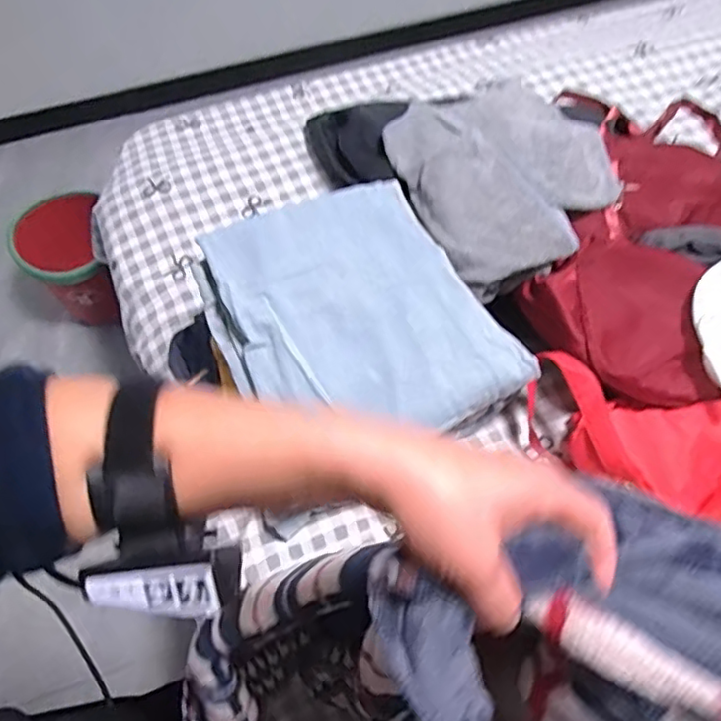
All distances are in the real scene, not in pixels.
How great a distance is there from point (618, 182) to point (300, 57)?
0.920 metres

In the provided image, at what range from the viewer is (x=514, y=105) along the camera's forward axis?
2.696ft

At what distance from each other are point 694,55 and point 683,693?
43.94 inches

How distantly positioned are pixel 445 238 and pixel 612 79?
0.513 meters

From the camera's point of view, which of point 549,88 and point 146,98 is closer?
point 549,88

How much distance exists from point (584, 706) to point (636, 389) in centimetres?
51.1

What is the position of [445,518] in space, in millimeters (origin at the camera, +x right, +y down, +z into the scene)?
(36, 66, 256)

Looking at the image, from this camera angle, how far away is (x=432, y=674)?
0.880 ft

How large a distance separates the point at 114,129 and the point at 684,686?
1.460 meters

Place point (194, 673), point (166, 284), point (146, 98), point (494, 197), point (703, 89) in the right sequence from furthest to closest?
point (146, 98) → point (703, 89) → point (166, 284) → point (494, 197) → point (194, 673)

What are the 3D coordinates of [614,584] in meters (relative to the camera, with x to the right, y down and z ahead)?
(0.119, 0.105, 0.286)

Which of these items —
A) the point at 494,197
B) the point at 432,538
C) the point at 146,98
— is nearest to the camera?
the point at 432,538

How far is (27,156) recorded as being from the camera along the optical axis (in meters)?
1.297

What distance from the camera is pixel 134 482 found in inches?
9.96

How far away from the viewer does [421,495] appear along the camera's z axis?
258 millimetres

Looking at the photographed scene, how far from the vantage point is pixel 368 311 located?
65.2 centimetres

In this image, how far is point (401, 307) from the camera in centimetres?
65.6

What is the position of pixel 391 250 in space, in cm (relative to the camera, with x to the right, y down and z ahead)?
(3.4, -12.0, 66.6)

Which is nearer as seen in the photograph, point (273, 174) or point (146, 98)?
point (273, 174)

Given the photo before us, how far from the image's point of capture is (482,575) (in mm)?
257

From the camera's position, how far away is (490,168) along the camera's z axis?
2.443 ft

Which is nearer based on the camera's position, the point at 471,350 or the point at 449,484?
the point at 449,484

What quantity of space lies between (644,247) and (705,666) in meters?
0.659
